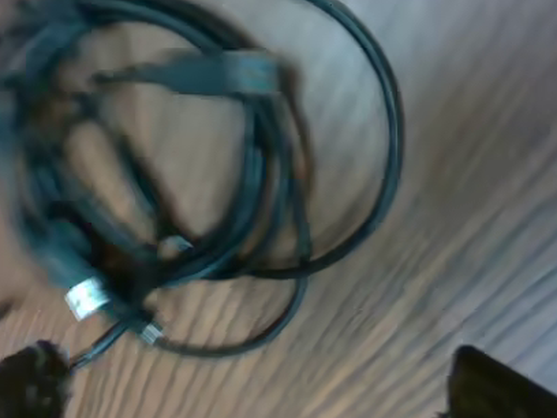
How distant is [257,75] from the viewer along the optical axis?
142 mm

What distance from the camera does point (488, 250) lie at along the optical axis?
15.3 centimetres

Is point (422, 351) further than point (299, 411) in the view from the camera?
No

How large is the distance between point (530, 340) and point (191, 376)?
0.14 meters

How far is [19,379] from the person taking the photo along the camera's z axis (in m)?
0.07

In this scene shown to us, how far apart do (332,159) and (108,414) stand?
0.18 metres

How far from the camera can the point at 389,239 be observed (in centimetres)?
16.2

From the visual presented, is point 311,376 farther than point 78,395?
No

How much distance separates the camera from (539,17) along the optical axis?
0.431ft

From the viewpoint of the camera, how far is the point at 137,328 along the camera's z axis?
203 mm

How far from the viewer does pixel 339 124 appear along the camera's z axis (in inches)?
6.16

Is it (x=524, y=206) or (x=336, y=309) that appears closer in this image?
(x=524, y=206)

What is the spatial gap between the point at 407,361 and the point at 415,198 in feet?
0.21

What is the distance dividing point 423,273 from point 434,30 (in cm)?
8.2

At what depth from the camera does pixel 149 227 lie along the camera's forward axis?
19.1 cm

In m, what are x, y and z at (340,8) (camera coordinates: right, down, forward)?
(0.020, -0.066, 0.145)

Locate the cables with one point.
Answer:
(183,138)

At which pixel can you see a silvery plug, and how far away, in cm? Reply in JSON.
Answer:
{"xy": [85, 299], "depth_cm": 19.2}

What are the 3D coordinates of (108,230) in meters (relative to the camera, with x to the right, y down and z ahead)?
(-0.076, 0.009, 0.195)
